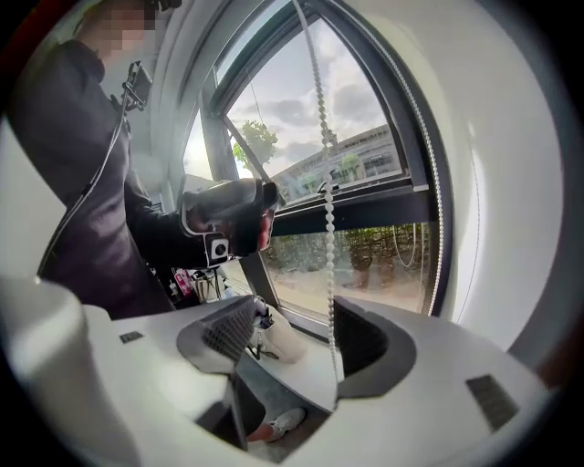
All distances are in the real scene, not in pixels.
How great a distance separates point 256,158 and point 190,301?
6.048 ft

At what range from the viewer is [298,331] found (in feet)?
2.475

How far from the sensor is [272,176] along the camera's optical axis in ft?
2.912

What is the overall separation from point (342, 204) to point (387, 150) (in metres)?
0.418

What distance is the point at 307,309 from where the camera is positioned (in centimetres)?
90.2

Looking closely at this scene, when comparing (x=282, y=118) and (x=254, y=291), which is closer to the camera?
(x=282, y=118)

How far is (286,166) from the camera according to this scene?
78.9cm

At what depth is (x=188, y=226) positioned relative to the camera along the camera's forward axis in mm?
164

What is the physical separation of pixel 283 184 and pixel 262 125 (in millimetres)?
391

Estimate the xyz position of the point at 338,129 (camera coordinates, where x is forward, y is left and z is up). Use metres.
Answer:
(0.546, -0.214, 0.477)

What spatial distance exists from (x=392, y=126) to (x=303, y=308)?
1164mm

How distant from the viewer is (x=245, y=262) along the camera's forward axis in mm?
830

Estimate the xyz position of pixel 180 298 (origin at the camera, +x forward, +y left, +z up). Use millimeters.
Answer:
(1399, 1458, -878)

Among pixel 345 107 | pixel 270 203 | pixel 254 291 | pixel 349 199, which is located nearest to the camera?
pixel 270 203

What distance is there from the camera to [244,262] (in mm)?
829

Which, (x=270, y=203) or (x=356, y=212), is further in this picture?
(x=356, y=212)

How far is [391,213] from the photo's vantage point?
0.289 metres
